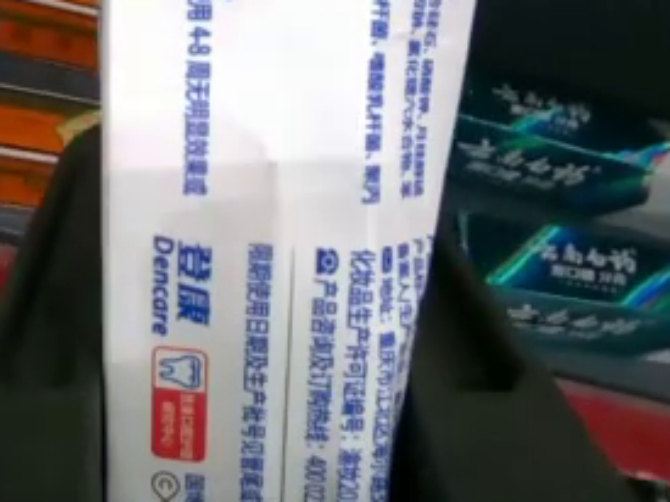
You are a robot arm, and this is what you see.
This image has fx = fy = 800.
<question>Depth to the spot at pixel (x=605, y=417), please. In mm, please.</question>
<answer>Somewhere near 430 mm.</answer>
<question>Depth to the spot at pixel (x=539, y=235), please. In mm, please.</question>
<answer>Somewhere near 390 mm.</answer>
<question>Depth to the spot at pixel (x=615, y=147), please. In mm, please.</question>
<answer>Somewhere near 442 mm.</answer>
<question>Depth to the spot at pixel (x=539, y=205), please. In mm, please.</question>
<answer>Somewhere near 463 mm.</answer>
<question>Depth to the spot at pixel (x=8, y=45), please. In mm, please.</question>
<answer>Somewhere near 371 mm.</answer>
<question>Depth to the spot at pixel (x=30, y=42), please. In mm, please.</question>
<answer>Somewhere near 370 mm.</answer>
